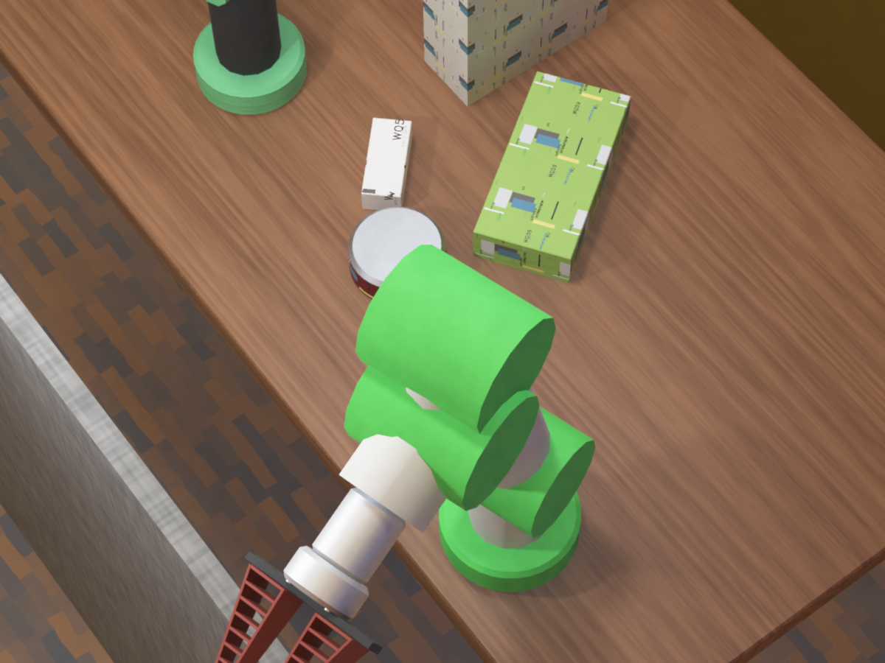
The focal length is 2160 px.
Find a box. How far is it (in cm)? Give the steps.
Location: (386, 163)
Opposite edges: (366, 161), (407, 167)
Size in pixels = √((407 - 366)² + (167 - 161)²) = 41 px
Actual size ≈ 3.7 cm
Distance from the camera = focal length · actual size / size in pixels = 2160 · 3.7 / 41 = 194.9 cm
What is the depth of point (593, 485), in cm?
179.5
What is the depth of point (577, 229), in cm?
187.3
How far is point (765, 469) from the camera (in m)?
1.801
